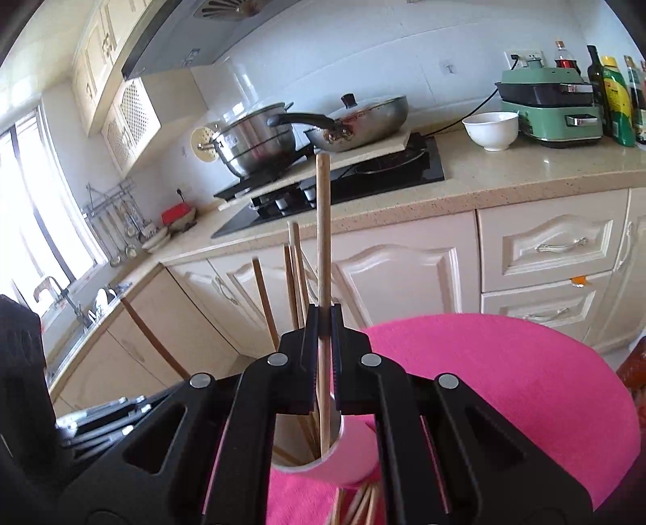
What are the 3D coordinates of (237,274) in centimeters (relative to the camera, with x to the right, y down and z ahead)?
(-29.0, 8.4, 78.7)

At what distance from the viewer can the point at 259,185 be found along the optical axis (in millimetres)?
739

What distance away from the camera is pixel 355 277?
1.969 feet

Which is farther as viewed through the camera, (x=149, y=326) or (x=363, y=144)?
(x=149, y=326)

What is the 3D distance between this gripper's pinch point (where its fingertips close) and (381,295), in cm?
50.4

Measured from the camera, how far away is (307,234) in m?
0.56

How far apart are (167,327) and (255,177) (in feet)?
2.70

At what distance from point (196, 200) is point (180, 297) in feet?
2.48

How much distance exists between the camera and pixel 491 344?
23.0 cm

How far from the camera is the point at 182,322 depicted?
3.393 ft

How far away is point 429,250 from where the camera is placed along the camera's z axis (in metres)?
0.48

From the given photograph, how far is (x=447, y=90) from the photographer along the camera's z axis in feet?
2.25

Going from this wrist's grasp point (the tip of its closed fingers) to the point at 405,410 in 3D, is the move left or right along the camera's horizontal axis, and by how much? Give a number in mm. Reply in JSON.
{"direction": "right", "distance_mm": 21}

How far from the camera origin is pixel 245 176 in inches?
31.35

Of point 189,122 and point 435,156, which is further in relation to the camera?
point 189,122

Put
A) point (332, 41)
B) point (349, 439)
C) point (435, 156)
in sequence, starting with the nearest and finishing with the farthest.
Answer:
point (349, 439)
point (435, 156)
point (332, 41)

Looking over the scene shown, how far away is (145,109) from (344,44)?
0.94 meters

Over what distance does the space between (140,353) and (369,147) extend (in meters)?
1.20

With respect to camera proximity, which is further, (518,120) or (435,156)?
(435,156)

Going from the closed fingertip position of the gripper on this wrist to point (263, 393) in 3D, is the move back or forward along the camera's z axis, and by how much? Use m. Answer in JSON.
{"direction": "back", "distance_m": 0.067}

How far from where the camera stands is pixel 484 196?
1.175 ft

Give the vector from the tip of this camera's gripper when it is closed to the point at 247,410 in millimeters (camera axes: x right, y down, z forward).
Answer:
(-22, 7, -74)

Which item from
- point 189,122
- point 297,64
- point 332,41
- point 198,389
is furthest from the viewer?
point 189,122

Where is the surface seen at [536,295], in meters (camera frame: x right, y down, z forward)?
(0.502, 0.112, 0.421)

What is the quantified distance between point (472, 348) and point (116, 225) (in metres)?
1.81

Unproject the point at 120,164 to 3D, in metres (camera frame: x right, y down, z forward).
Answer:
(-1.307, -0.542, 1.125)

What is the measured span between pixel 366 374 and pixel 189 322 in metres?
1.25
